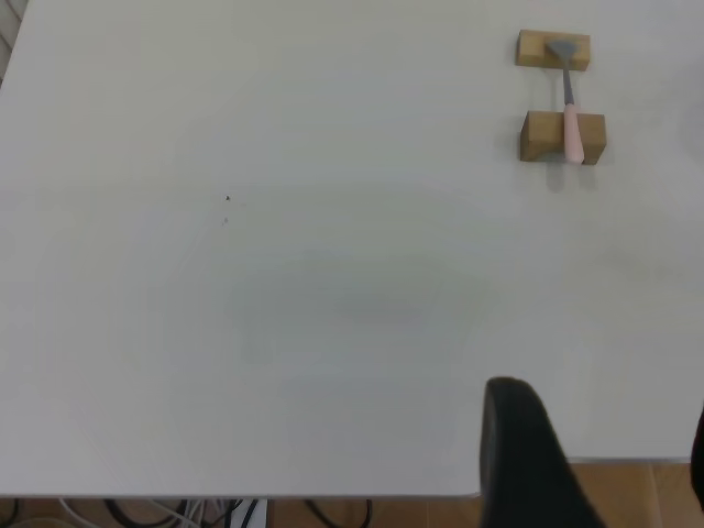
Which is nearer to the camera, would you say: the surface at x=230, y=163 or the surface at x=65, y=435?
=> surface at x=65, y=435
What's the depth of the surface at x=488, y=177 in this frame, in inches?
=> 21.9
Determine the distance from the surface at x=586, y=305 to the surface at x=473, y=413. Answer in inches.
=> 4.8
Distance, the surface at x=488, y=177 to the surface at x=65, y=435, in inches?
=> 14.7
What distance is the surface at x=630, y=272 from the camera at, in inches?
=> 20.4
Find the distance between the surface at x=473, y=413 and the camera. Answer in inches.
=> 18.6
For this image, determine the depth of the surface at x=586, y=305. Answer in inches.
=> 19.9
